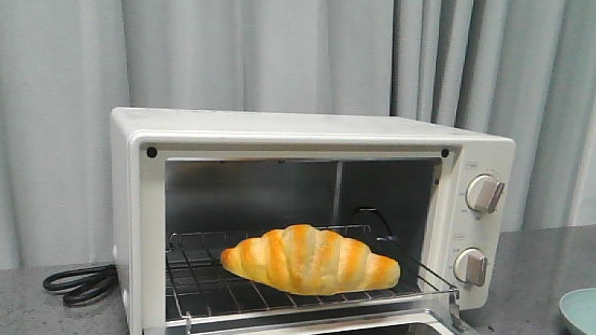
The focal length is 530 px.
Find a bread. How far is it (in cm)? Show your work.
Pixel: (301, 260)
Edges: (239, 243), (394, 283)
Apparent size = √((394 − 239)² + (283 − 243)²) = 160 px
True size ≈ 14.2 cm
Depth = focal length × true size ÷ apparent size = 530 × 14.2 ÷ 160 = 47.0 cm
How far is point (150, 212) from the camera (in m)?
0.411
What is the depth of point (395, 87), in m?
0.832
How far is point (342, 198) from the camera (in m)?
0.708
